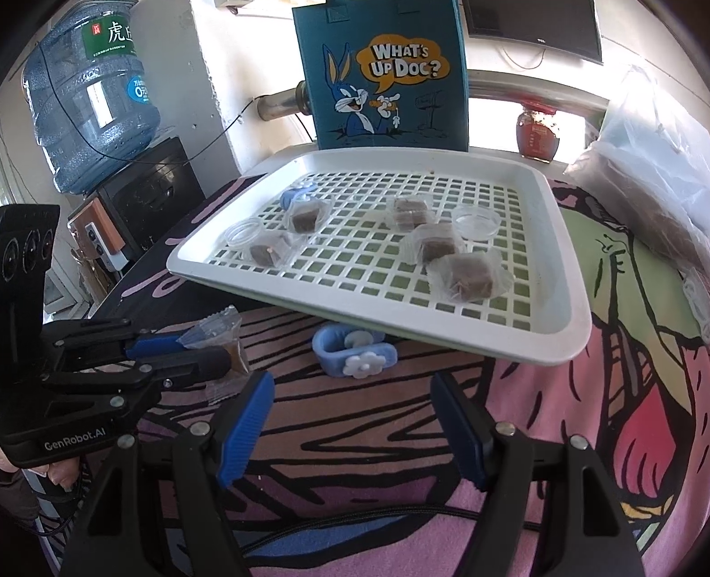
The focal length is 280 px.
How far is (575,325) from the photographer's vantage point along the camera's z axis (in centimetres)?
10.0

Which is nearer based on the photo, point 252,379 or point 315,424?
point 252,379

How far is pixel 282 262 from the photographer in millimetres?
201

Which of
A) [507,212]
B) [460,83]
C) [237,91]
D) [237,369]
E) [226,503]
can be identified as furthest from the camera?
[237,91]

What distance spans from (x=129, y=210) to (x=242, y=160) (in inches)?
9.86

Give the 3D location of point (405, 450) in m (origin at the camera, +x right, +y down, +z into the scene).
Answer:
(0.023, 0.075, 0.110)

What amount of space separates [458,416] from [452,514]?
5.4cm

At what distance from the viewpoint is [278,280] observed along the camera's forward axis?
0.497 feet

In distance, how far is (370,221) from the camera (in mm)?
234

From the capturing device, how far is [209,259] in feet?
0.788

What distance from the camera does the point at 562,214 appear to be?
0.737ft

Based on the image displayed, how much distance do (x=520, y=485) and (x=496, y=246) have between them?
17.3cm

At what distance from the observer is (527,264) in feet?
0.552

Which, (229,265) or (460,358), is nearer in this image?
(460,358)

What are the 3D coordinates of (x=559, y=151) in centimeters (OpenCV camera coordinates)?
(37.2, -25.6, 35.6)

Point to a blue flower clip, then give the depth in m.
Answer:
[354, 354], 0.132 m

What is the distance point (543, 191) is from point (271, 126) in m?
0.579

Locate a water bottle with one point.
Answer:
(91, 91)

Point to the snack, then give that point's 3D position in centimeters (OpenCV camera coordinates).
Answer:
(221, 339), at (-7.7, 2.8, 14.4)

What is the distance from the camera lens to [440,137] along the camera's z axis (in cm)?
36.5
